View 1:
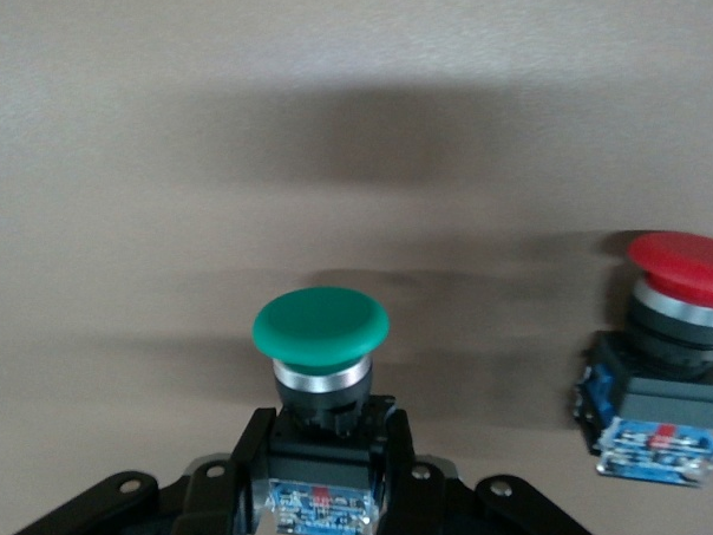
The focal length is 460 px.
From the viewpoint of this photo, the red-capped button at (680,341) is 0.13 meters away.
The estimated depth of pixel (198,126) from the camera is 0.16 meters.
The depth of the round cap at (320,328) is 0.13 meters.
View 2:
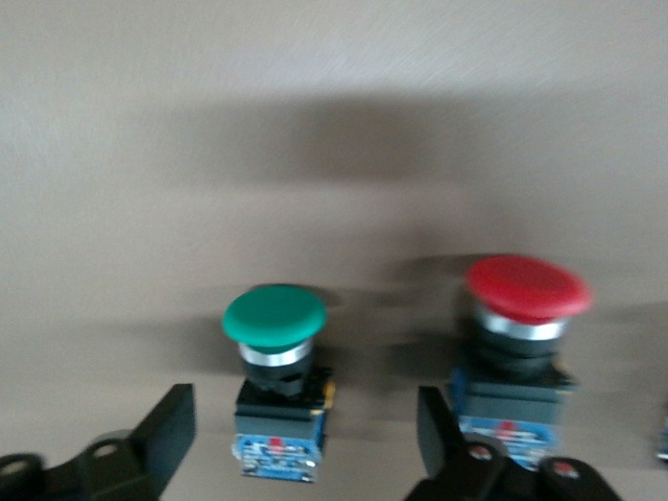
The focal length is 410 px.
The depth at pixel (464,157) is 0.15 meters.
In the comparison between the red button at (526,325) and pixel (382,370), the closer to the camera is the red button at (526,325).
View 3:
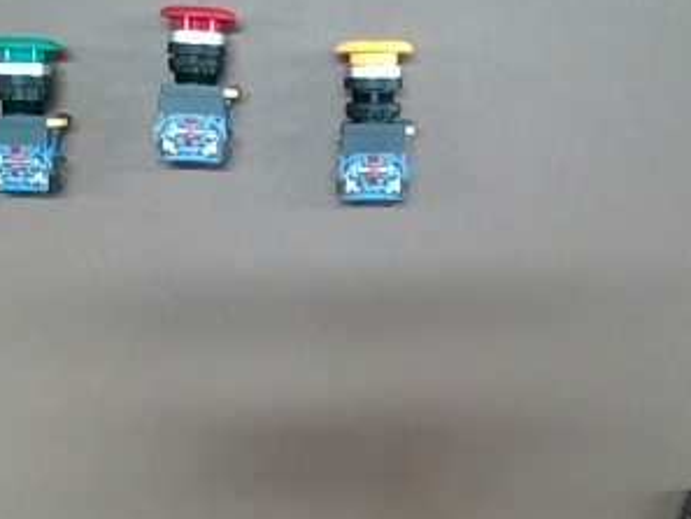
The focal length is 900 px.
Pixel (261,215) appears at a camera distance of 0.48 meters.
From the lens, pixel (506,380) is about 0.49 meters away.
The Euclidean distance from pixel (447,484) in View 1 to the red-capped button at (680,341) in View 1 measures 0.08 meters.
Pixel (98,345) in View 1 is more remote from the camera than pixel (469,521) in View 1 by 0.09 meters.
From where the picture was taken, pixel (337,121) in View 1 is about 0.15 meters away.
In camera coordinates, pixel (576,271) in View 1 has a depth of 0.16 meters.
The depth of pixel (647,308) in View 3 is 0.49 meters.
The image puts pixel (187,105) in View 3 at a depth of 0.44 meters.
